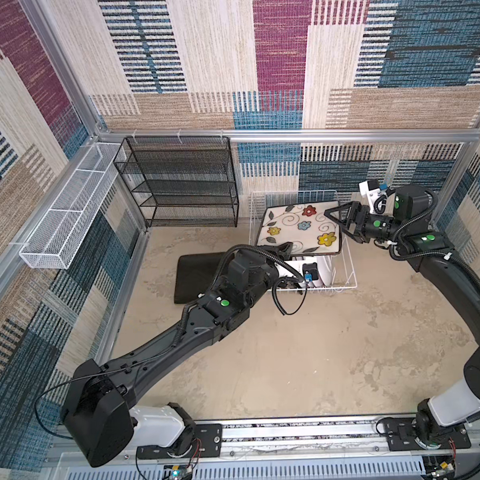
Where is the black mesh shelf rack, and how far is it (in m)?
(174, 181), 1.125 m
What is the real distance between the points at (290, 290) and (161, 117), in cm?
66.2
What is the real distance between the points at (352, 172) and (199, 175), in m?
0.561
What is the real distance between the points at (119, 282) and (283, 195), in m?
0.683
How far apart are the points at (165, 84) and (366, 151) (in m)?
0.659
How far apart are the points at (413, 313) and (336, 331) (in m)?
0.260
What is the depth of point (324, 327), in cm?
93.8
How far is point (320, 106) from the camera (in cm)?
90.8
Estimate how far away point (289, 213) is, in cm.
83.8
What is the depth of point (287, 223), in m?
0.810
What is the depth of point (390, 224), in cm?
68.5
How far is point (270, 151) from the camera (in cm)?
103.4
